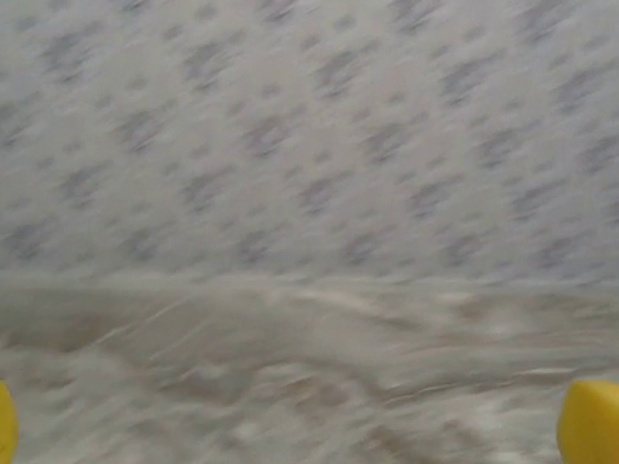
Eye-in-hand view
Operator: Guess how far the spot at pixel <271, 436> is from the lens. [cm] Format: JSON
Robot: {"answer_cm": 45.6}
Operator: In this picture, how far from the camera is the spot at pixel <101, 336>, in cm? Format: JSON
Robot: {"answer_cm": 51.2}
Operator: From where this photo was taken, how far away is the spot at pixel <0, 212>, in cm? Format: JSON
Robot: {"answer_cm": 52.8}
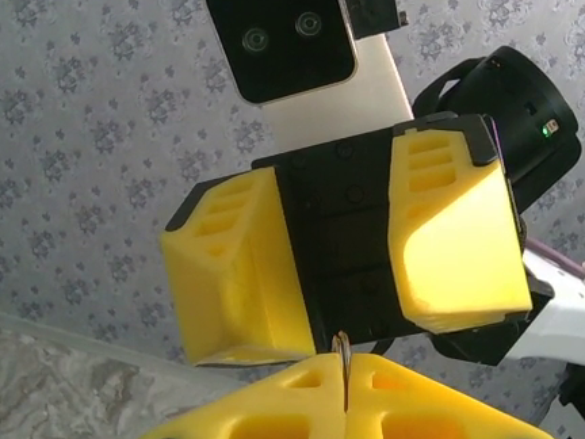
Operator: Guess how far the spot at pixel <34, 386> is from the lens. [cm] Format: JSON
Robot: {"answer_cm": 70.9}
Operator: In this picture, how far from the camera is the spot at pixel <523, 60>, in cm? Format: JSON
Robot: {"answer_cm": 23.2}
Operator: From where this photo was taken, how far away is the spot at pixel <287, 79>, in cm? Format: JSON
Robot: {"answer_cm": 17.7}
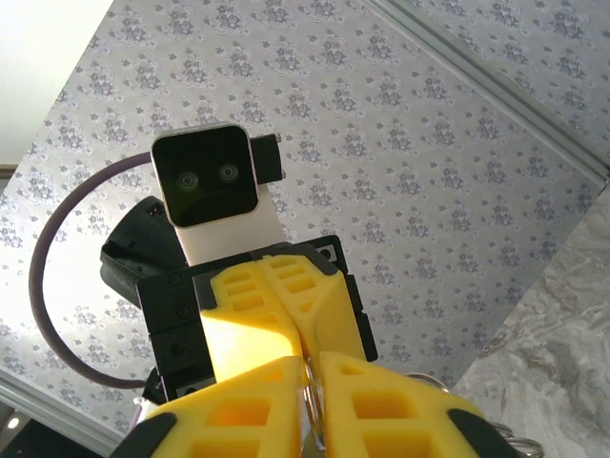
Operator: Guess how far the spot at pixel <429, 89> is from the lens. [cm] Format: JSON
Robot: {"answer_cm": 70.4}
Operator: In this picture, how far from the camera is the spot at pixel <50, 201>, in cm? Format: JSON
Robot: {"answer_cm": 71.5}
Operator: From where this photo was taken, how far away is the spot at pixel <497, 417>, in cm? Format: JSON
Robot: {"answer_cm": 59.2}
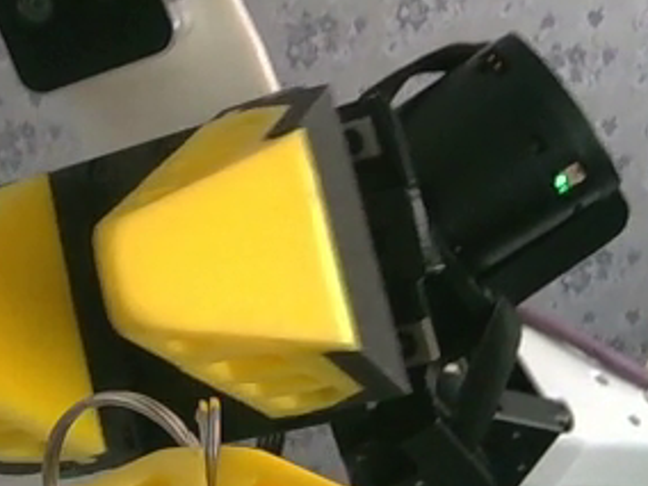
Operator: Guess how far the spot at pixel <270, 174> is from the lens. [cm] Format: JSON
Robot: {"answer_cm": 13.0}
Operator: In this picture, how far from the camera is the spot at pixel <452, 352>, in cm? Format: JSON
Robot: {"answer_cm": 29.4}
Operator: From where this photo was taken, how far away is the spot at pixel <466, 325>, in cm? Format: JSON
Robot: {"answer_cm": 29.3}
